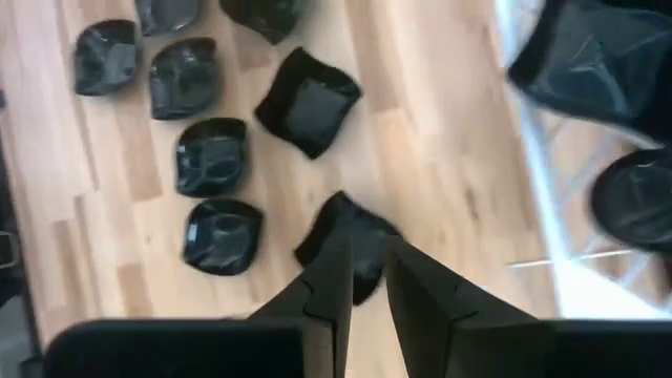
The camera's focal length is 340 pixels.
- fingertips to the glossy black teardrop-shaped plate located at (225, 221), forward component along the tool axis only? I need it in cm.
- 24.2 centimetres.
- For the next grasp on the glossy black teardrop-shaped plate located at (225, 221), shift left or shift right?
- Left.
